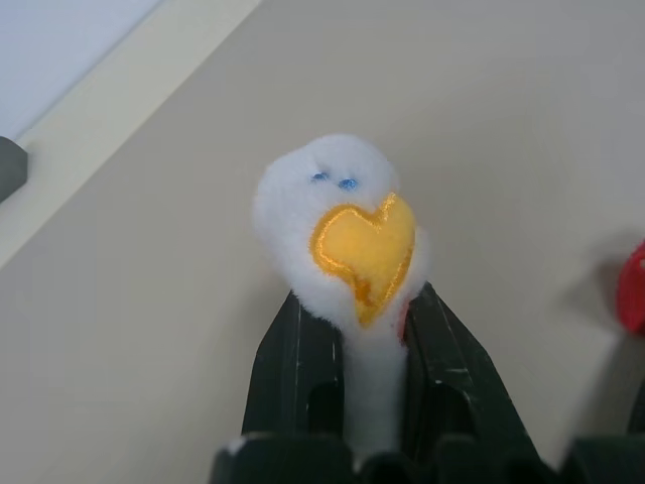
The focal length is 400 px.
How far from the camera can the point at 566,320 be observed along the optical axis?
0.116 meters

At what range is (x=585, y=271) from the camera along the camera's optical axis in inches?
4.74

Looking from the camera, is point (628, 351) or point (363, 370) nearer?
point (363, 370)

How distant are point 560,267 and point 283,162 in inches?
3.71

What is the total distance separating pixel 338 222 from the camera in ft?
0.236

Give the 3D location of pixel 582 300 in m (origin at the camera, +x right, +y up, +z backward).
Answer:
(0.075, -0.016, -0.117)

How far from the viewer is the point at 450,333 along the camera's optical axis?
6.8 cm

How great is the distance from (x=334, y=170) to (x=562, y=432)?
0.091 meters

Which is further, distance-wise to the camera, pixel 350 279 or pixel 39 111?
pixel 39 111

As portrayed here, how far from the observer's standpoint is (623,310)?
0.361 ft

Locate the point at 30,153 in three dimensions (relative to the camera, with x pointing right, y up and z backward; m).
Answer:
(-0.325, 0.102, -0.433)

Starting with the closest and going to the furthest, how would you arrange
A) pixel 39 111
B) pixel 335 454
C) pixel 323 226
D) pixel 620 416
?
pixel 335 454 → pixel 323 226 → pixel 620 416 → pixel 39 111

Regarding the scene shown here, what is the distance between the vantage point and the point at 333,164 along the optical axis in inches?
3.14

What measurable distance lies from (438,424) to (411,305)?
2.0cm

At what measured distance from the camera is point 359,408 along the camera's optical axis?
0.234 feet

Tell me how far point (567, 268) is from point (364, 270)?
85 millimetres

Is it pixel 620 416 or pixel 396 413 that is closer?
pixel 396 413

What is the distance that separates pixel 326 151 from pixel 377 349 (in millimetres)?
40

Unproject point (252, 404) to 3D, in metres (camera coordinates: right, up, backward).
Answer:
(-0.011, -0.024, -0.061)

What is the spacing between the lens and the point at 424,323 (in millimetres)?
70

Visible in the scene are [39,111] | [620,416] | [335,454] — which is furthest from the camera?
[39,111]

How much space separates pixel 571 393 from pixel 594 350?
0.014 m

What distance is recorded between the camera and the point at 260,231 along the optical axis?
0.079 metres
